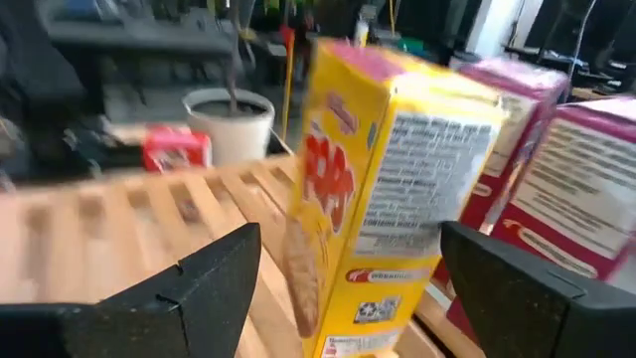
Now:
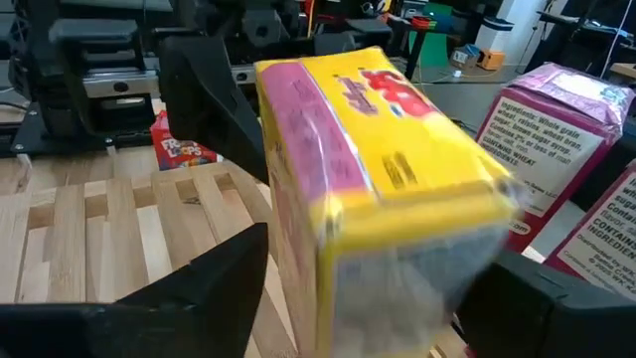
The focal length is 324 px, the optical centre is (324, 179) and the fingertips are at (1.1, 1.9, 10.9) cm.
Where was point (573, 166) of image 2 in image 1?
[518, 127]
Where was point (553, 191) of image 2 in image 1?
[505, 152]
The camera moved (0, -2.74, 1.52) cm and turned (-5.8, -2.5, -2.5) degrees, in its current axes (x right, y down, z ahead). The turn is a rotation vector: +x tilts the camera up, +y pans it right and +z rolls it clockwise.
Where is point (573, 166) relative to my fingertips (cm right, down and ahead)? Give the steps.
Match in image 1: (518, 127)
Lens distortion: small
With the camera's turn undone = (518, 127) rotated by (5.8, 2.5, 2.5) degrees = (545, 100)
Parallax in y = 100 - 166 = -66 px
Pixels from centre = 100 - 179 = -79 px
Depth = (focal length · move down - pixels from centre · move ahead) / parallax = (324 · (-2.74) - (-79) · 1.52) / (-66) = (-887.76 - (-120.08)) / (-66) = -767.68 / (-66) = 11.6 cm
Right of the camera = (x - centre x) · depth / focal length = (573 - 324) · 11.6 / 324 = 8.9 cm
Down from the camera = (y - centre y) · depth / focal length = (166 - 179) · 11.6 / 324 = -0.5 cm
From the fingertips = (right, down, depth) - fingertips = (8.9, -0.5, 11.6) - (1.1, 1.9, 10.9) = (7.8, -2.4, 0.7) cm
Between the fingers? no
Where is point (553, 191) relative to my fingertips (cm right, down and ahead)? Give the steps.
Match in image 1: (505, 152)
Lens distortion: small
With the camera's turn undone = (505, 152) rotated by (5.8, 2.5, 2.5) degrees = (528, 126)
Parallax in y = 126 - 191 = -65 px
Pixels from centre = 126 - 179 = -53 px
Depth = (focal length · move down - pixels from centre · move ahead) / parallax = (324 · (-2.74) - (-53) · 1.52) / (-65) = (-887.76 - (-80.56)) / (-65) = -807.2 / (-65) = 12.4 cm
Right of the camera = (x - centre x) · depth / focal length = (553 - 324) · 12.4 / 324 = 8.8 cm
Down from the camera = (y - centre y) · depth / focal length = (191 - 179) · 12.4 / 324 = 0.5 cm
From the fingertips = (right, down, depth) - fingertips = (8.8, 0.5, 12.4) - (1.1, 1.9, 10.9) = (7.7, -1.4, 1.5) cm
Between the fingers? no
